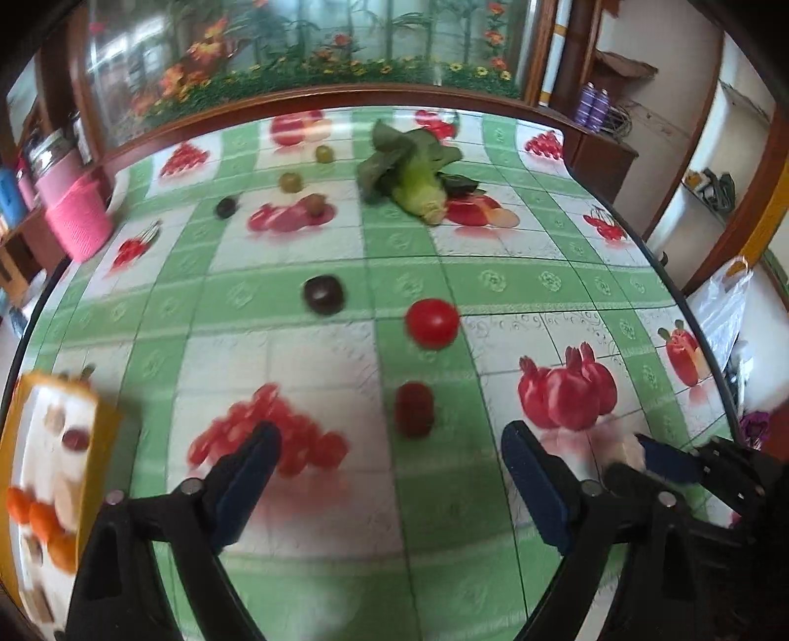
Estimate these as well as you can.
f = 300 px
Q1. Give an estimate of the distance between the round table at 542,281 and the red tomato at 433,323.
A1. 12.8 cm.

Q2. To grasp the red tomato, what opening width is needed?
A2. 3.2 cm.

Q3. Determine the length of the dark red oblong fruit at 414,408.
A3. 3.1 cm.

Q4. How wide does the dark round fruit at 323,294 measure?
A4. 2.6 cm.

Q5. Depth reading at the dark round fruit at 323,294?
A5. 18.5 cm.

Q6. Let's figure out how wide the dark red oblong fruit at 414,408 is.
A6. 2.1 cm.

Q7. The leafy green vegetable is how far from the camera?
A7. 24.3 cm.

